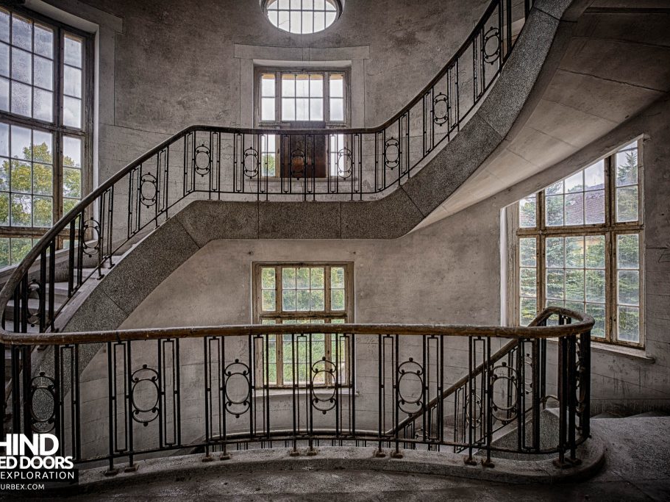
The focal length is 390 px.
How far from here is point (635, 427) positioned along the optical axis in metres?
2.87

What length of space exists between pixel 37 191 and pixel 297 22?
14.1ft

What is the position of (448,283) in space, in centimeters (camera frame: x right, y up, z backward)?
(163, -46, -556)

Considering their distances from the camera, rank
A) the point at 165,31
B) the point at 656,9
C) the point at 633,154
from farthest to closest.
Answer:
the point at 165,31, the point at 633,154, the point at 656,9

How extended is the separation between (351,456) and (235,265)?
3.64 metres

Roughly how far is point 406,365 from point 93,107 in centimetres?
542

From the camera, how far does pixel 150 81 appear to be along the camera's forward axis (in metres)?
5.29

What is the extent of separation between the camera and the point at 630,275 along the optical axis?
15.1ft

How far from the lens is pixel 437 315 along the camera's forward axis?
218 inches

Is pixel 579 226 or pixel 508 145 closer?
pixel 508 145

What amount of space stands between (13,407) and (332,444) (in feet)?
12.4

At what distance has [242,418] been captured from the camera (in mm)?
5223

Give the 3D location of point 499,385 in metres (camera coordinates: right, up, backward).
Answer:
(2.24, -1.84, -5.36)

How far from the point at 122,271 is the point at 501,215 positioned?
15.7 ft

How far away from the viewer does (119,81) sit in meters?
5.11

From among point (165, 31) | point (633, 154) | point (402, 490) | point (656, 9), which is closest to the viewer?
point (402, 490)

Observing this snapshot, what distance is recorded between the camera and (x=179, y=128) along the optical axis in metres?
5.40

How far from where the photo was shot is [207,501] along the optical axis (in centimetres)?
196

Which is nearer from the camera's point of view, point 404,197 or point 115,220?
point 404,197

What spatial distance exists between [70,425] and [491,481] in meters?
4.52

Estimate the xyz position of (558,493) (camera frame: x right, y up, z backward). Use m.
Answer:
(1.18, -1.28, -2.07)

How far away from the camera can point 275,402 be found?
17.9 ft

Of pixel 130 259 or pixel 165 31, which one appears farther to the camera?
pixel 165 31
